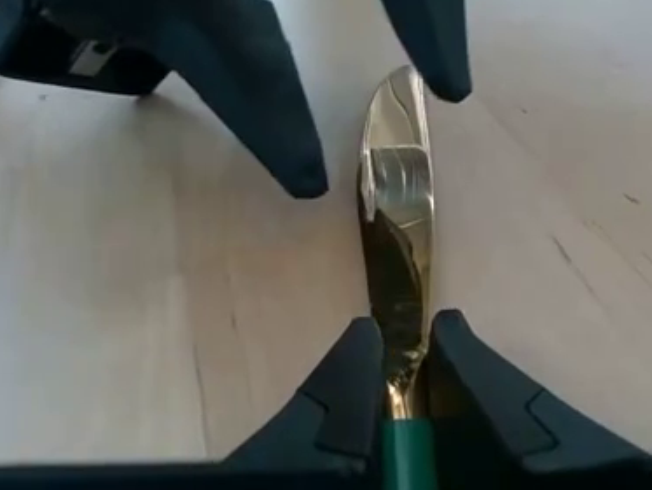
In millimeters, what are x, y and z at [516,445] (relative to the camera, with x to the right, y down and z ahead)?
(21, 22, 61)

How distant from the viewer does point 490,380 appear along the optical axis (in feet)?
0.25

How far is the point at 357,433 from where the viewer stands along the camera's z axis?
6.3 cm

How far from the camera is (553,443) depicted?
0.196 feet

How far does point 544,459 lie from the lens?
0.188 feet

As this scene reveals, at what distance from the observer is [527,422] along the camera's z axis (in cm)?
6.5

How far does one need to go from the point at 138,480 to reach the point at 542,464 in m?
0.04

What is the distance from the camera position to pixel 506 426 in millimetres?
65

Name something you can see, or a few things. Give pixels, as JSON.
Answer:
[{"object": "knife", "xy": [395, 202]}]

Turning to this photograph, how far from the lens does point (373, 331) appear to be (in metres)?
0.10

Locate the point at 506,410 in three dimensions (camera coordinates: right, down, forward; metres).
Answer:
(0.022, 0.020, 0.068)

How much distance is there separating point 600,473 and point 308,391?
38 millimetres

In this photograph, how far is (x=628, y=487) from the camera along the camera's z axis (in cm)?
4.1
